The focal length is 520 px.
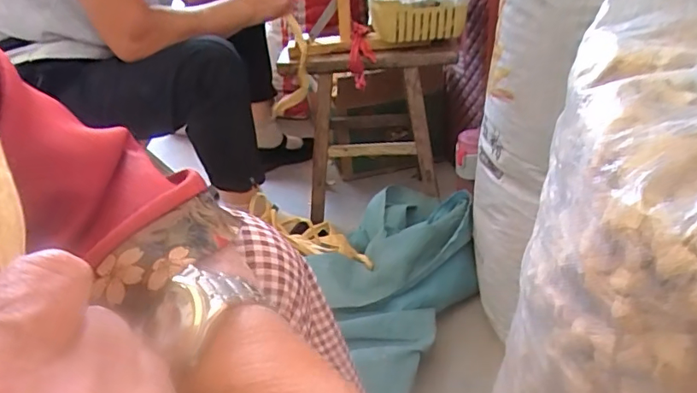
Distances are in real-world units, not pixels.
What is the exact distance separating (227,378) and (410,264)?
66.5 centimetres

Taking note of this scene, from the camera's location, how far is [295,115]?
5.201ft

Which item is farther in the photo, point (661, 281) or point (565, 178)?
point (565, 178)

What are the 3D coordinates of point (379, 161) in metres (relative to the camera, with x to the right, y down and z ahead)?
(0.075, -0.085, 1.257)

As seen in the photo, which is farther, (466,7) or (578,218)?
(466,7)

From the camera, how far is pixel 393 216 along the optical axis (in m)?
0.963

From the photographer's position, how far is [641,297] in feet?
1.153

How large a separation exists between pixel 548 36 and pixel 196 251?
508 mm

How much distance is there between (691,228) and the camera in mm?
326

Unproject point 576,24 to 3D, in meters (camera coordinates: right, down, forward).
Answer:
(0.247, -0.187, 0.568)

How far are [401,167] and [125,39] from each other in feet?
2.299

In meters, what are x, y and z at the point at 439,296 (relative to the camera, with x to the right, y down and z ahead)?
(0.146, 0.160, 0.841)

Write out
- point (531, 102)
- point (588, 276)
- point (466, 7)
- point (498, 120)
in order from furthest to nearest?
point (466, 7) → point (498, 120) → point (531, 102) → point (588, 276)

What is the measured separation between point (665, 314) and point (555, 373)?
0.408ft

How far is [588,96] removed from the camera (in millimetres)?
419

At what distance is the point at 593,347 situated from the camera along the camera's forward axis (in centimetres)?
38.6

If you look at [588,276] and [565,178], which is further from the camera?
[565,178]

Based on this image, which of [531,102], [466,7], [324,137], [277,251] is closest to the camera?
[277,251]

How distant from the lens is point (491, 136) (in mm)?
754

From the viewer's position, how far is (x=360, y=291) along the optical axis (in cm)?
84.8

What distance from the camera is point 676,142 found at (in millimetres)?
358

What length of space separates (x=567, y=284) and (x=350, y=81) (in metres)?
0.771

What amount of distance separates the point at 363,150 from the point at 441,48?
25.1 cm
